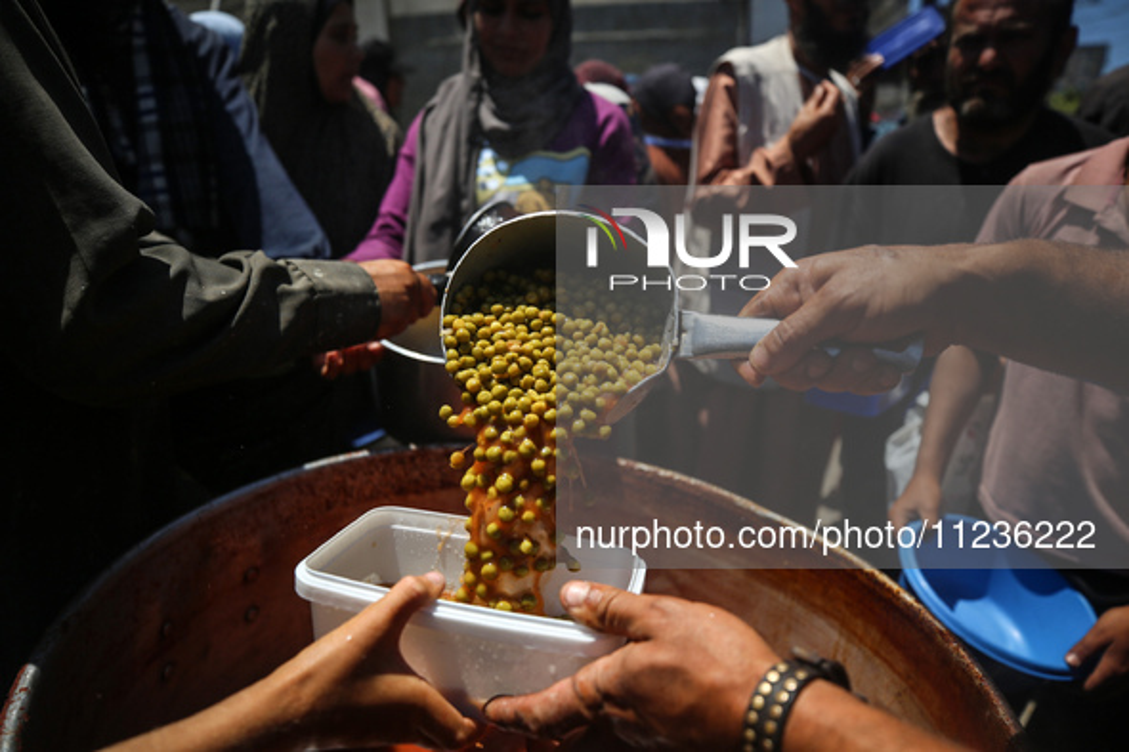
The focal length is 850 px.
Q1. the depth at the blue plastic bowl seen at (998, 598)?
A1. approx. 96.8 centimeters

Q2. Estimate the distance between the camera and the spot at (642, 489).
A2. approx. 83.9 centimeters

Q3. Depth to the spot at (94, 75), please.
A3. approx. 98.4 centimeters

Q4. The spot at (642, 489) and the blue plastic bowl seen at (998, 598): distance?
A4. approx. 45.6 centimeters

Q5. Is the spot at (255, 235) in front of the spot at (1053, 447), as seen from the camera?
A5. no

